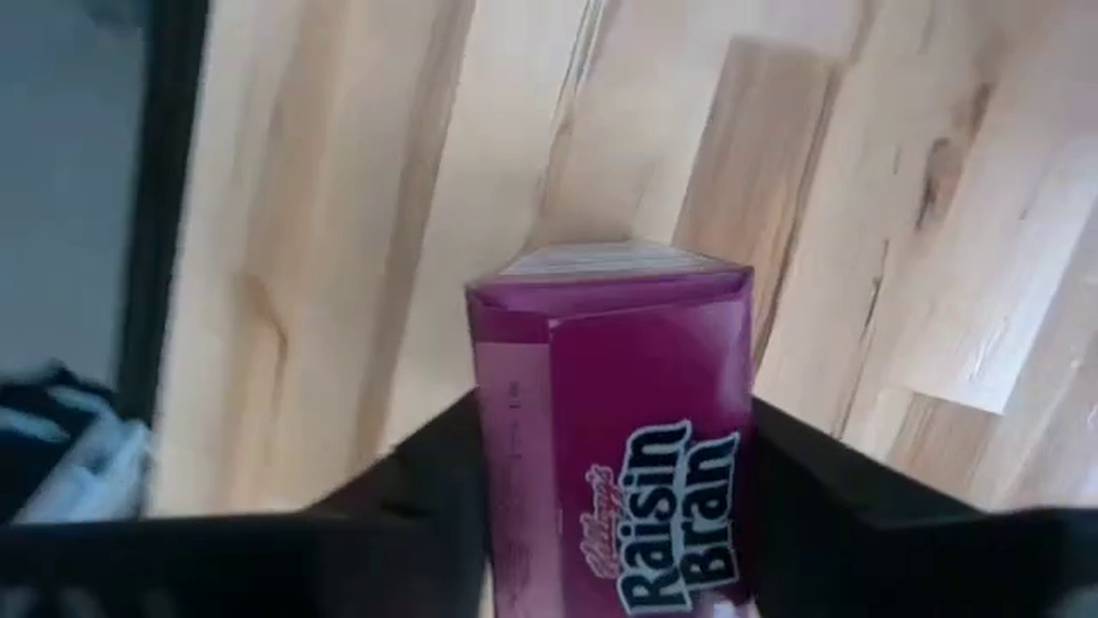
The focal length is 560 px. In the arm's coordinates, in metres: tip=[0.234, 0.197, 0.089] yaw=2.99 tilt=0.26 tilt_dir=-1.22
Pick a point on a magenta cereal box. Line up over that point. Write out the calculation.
Magenta cereal box: pixel (613, 428)
Where the gripper would land: (611, 406)
Offset right in the picture ≈ 0.002 m
Offset up in the picture ≈ 0.008 m, ignoring height (the point only appears below the landing spot because of the viewpoint)
Picture right, in the arm's axes = (cos(yaw), sin(yaw)) = (cos(2.99), sin(2.99)) = (-0.989, 0.151)
Picture up, in the arm's axes = (-sin(yaw), cos(yaw)) = (-0.151, -0.989)
Move = offset right × picture right + offset up × picture up = 0.002 × (-0.989, 0.151) + 0.008 × (-0.151, -0.989) = (-0.003, -0.008) m
Target = tip + move = (0.234, 0.197) + (-0.003, -0.008) = (0.231, 0.189) m
Distance to move = √((-0.003)² + (-0.008)²) = 0.009 m
Lined up before moving (within 0.02 m)? 0.009 < 0.02, so yes
